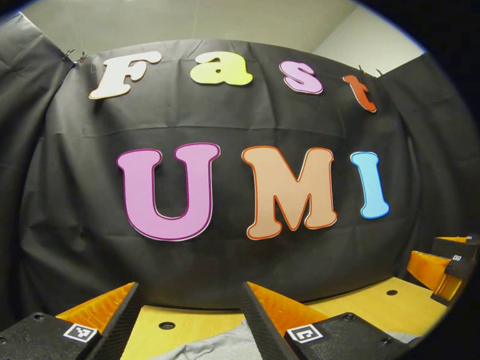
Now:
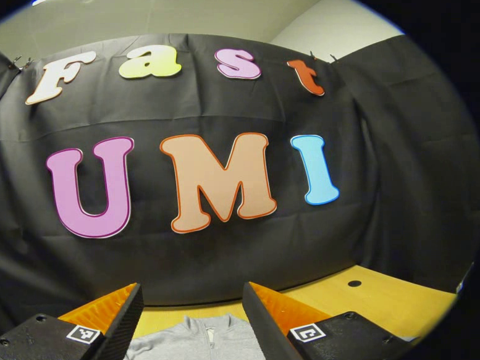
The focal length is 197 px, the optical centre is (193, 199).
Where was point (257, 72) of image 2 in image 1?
[320, 87]
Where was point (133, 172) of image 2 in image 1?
[214, 178]
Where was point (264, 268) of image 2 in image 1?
[320, 277]
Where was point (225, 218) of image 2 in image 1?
[294, 227]
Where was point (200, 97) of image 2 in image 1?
[273, 110]
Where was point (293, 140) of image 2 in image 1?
[352, 156]
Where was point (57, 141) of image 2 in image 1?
[130, 139]
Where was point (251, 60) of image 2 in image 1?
[312, 74]
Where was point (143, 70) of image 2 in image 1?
[215, 77]
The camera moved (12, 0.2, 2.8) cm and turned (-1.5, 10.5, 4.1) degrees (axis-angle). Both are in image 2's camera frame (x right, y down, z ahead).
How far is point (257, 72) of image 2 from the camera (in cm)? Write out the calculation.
In image 1: (320, 87)
Lens distortion: too large to triangulate
Depth ≈ 62.5 cm
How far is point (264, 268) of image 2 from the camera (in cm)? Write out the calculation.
In image 1: (320, 277)
Lens distortion: too large to triangulate
Depth ≈ 57.8 cm
